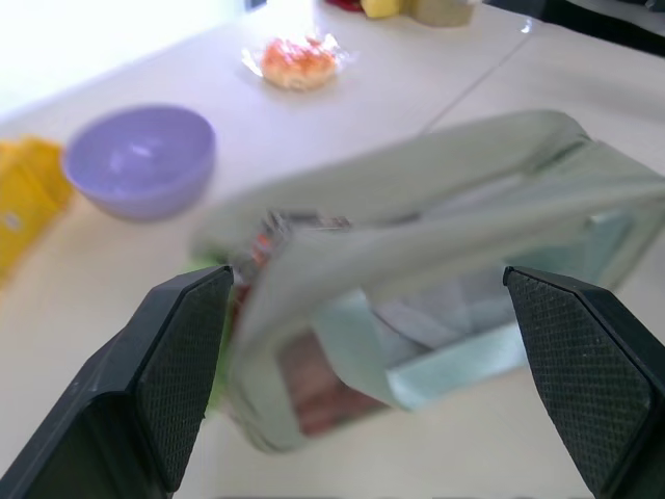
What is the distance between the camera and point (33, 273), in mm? The distance between the lens and point (33, 273) is 346 millimeters.
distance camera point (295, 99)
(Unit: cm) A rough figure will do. The depth of point (295, 99) is 51 centimeters.
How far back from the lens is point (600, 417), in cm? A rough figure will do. Point (600, 417) sits 7 centimeters from the camera.
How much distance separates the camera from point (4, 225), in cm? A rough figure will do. The z-distance from the camera to point (4, 225) is 34 centimeters.
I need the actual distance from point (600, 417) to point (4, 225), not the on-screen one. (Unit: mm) The Euclidean distance from point (600, 417) to point (4, 225) measures 423 millimeters.
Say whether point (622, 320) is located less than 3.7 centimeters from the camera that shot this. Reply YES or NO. NO
